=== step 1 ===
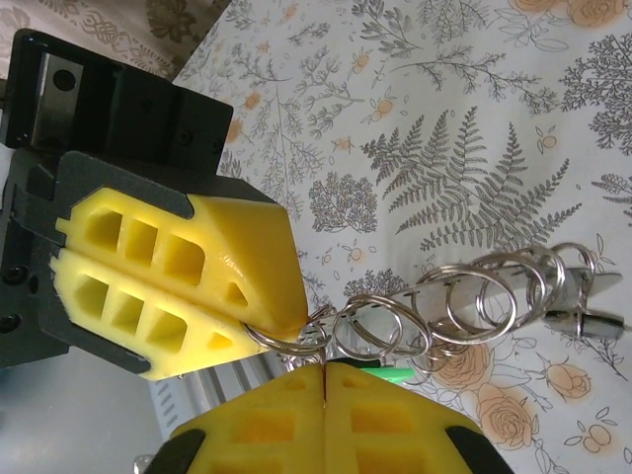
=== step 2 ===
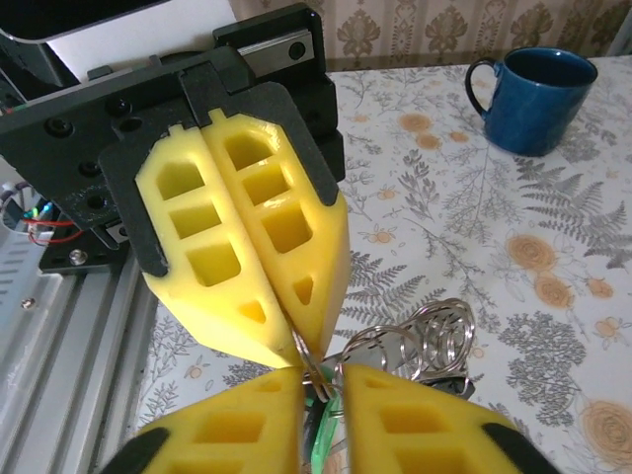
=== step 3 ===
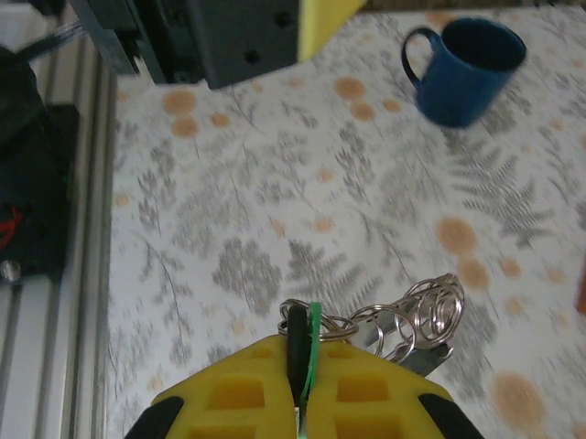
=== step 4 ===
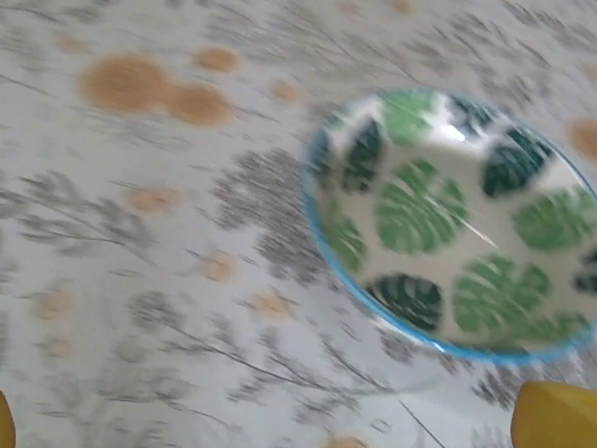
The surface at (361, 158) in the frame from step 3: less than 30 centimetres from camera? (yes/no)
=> No
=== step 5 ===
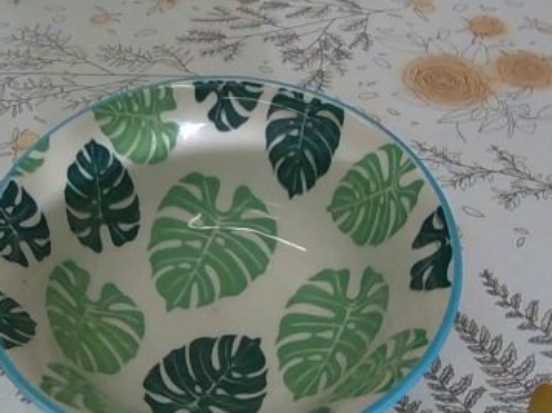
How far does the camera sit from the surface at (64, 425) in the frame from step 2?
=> 25.1 centimetres
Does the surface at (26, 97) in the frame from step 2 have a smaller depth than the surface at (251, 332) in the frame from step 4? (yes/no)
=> No
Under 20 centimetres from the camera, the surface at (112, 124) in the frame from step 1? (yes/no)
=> Yes
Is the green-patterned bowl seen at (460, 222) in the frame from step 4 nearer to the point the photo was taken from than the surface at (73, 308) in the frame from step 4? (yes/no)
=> No
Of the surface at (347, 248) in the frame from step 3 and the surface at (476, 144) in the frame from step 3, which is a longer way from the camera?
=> The surface at (476, 144) in the frame from step 3
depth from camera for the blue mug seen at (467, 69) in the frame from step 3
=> 34.2 centimetres
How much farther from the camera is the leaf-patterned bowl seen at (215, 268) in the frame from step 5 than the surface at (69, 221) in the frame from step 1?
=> 9.9 centimetres
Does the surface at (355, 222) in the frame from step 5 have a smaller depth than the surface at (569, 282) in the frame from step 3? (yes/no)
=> Yes
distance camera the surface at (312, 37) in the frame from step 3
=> 11.3 centimetres
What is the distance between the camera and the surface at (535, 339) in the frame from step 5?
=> 20.1 centimetres
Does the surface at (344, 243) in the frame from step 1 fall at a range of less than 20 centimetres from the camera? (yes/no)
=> No
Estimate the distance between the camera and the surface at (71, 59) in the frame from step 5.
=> 28.9 centimetres
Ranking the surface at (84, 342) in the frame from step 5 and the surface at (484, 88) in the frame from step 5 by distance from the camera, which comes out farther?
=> The surface at (484, 88) in the frame from step 5
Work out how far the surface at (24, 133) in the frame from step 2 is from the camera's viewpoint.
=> 9.9 centimetres
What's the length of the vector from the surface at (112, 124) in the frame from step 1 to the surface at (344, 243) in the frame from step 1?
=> 19.9 centimetres
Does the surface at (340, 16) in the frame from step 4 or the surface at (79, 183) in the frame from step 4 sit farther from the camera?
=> The surface at (340, 16) in the frame from step 4
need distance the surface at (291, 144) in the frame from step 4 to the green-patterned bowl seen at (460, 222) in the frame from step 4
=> 9.2 centimetres
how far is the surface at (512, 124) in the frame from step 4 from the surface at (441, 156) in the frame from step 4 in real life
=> 3.2 centimetres
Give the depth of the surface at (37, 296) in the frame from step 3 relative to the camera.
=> 29.0 centimetres
